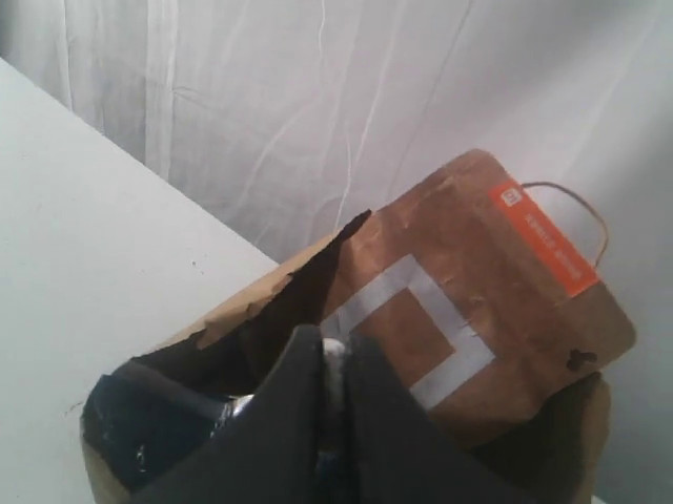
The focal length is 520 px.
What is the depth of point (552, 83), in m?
0.478
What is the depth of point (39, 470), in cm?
39.0
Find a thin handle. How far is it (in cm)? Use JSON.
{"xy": [573, 194], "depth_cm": 49.8}
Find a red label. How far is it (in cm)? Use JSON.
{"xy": [538, 231], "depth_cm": 25.8}
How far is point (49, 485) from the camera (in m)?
0.384
